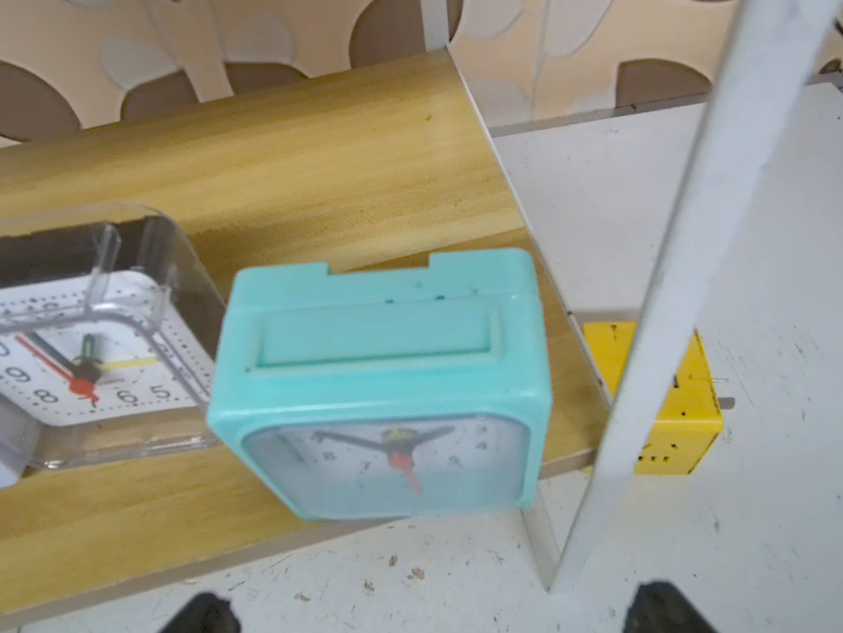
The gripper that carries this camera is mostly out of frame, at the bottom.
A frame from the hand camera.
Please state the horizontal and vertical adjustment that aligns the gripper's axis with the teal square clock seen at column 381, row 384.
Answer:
You'd move 0.3 inches left and 1.3 inches up.
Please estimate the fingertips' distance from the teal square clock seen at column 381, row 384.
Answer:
Looks like 1.6 inches.
